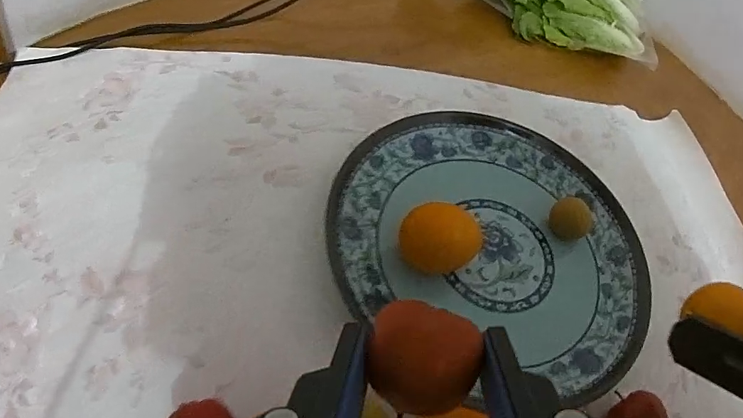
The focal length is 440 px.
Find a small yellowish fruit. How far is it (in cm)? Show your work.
Position in the image: (570, 217)
Edge pixels: (560, 199), (580, 238)
Span in the image = sqrt((580 - 560)^2 + (238 - 199)^2) = 44 px
Actual span ≈ 2.4 cm
Distance from the camera = focal length * actual span / span in the image = 440 * 2.4 / 44 = 24.0 cm
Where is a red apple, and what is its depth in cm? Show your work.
Position in the image: (426, 355)
Edge pixels: (367, 342), (476, 379)
Span in the image = sqrt((476 - 367)^2 + (379 - 342)^2) = 115 px
Actual span ≈ 2.9 cm
Distance from the camera = focal length * actual span / span in the image = 440 * 2.9 / 115 = 11.1 cm
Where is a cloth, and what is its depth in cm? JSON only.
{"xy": [48, 274], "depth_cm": 15.0}
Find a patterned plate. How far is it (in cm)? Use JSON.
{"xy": [624, 238], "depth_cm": 23.7}
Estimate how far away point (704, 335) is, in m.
0.121
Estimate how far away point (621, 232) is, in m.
0.239
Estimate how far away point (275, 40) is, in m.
0.301
